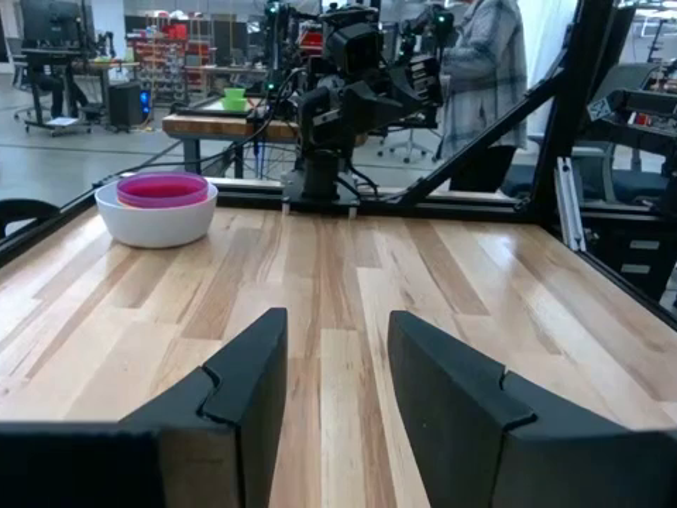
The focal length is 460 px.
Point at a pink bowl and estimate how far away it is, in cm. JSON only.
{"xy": [164, 184], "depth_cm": 66.3}
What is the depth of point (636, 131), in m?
0.802
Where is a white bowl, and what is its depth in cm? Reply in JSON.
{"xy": [151, 227], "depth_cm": 57.3}
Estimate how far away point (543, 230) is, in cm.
73.0
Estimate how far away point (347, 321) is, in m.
0.451
